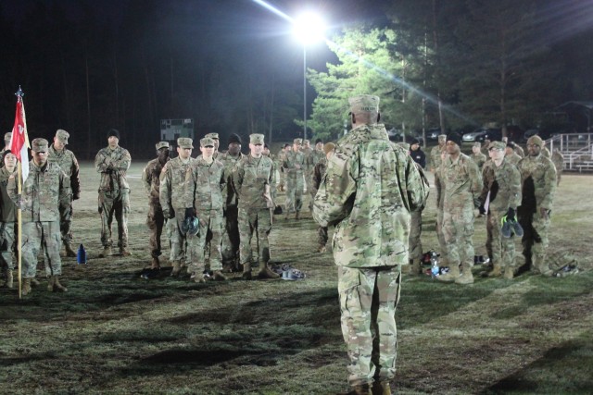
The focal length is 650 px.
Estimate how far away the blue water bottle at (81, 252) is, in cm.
1264.8
